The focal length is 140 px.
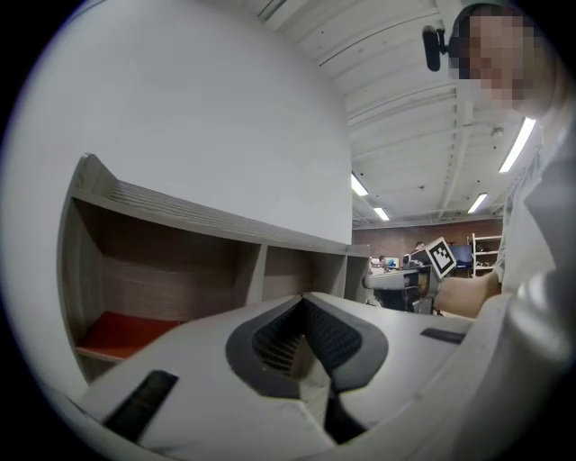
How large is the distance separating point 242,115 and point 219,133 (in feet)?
0.365

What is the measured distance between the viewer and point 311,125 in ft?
1.870

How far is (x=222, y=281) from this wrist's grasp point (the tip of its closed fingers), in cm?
25.5

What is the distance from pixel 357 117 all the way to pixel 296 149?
1555mm

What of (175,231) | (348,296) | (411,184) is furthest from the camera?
(411,184)

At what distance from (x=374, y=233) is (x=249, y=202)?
5.760m

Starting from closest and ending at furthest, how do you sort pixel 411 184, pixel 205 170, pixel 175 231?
pixel 175 231
pixel 205 170
pixel 411 184

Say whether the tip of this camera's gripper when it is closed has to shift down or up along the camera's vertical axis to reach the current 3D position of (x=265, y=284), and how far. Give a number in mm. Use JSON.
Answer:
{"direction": "down", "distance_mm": 104}

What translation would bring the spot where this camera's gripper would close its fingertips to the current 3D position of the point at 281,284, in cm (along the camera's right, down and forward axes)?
(-6.1, 12.2, 27.4)

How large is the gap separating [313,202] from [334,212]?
0.158 meters

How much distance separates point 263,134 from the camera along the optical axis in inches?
15.15

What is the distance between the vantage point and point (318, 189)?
0.562 metres

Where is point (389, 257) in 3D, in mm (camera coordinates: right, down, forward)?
(3354, 1192, 4478)

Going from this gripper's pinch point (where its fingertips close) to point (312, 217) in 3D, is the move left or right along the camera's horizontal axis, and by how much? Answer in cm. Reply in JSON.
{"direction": "right", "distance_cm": 4.5}

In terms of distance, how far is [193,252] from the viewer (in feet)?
0.782

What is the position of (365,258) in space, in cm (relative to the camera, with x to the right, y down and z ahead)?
(32.7, 16.1, 62.1)

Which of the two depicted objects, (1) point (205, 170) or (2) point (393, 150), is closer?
(1) point (205, 170)

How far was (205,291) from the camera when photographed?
0.244 m

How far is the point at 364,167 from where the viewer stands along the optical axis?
2.312 metres

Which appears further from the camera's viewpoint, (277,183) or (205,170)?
(277,183)

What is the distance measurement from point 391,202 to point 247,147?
13.947 feet

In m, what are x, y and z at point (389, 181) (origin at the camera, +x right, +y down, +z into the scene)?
(1.971, -0.982, 2.593)

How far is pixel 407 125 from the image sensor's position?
1.240m

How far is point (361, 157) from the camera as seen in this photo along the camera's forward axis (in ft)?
6.774

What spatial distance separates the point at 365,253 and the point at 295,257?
382 millimetres

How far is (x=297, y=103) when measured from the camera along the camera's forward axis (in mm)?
510
